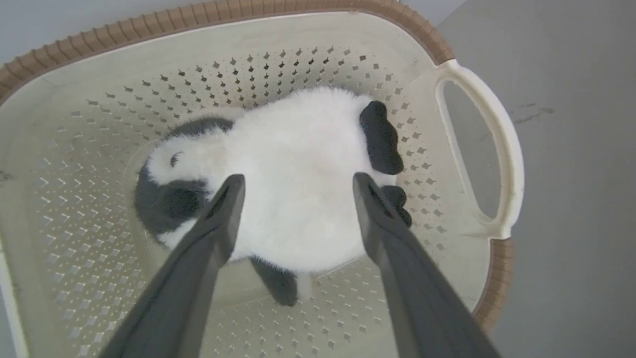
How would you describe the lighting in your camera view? Soft and slightly dim
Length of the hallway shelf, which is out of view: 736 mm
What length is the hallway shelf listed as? 736 mm
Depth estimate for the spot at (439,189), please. It's about 21.7 cm away.
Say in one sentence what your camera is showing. A black-and-white plush toy lies in a cream perforated basket with a brown rim, with two dark gripper fingers in front of it.
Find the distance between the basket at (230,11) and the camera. Around 17.6 cm.
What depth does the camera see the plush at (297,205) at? It's roughly 19.5 cm from the lens.
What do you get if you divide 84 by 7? Dividing 84 by 7 gives 12.
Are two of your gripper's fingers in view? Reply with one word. Yes
